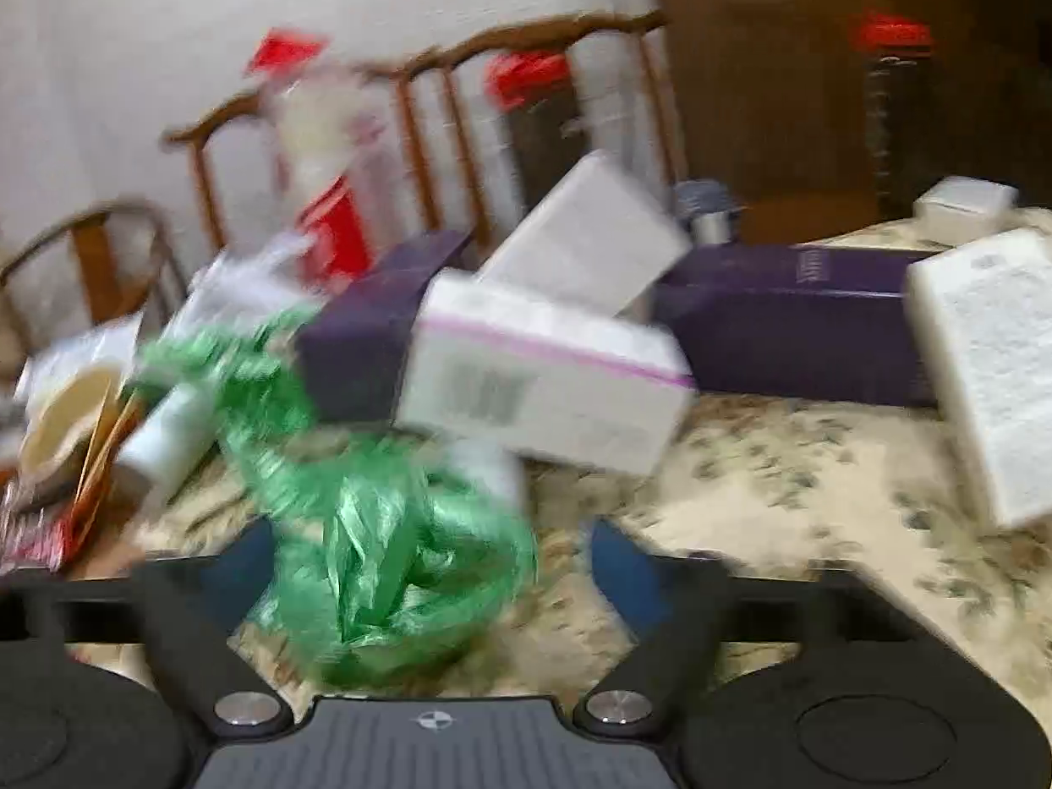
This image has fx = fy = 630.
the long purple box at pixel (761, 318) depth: 26.1cm
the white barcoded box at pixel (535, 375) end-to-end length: 11.2cm
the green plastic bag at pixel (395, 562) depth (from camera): 16.0cm
